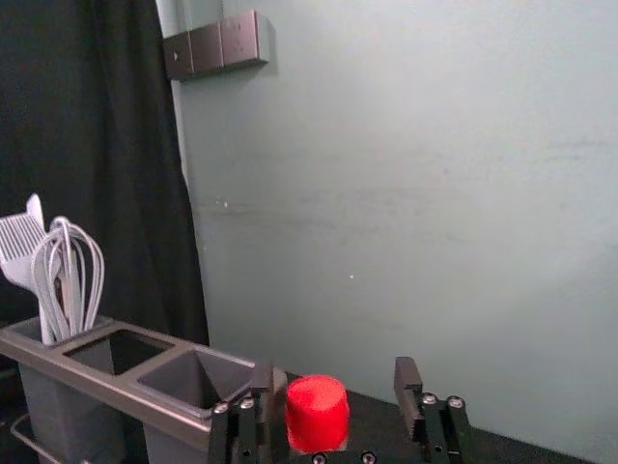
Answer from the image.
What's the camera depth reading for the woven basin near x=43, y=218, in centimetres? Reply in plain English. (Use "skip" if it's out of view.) skip
Tell me how far into the scene the cap near x=317, y=415 sits, measured from the camera. Give it in centimetres. Reply in plain English. (Use "skip" if it's out of view.) The cap near x=317, y=415 sits about 18.0 cm away.
What's the camera depth reading for the spot at pixel x=580, y=190, in centimetres? Reply in plain English. I'd estimate 53.8 cm.
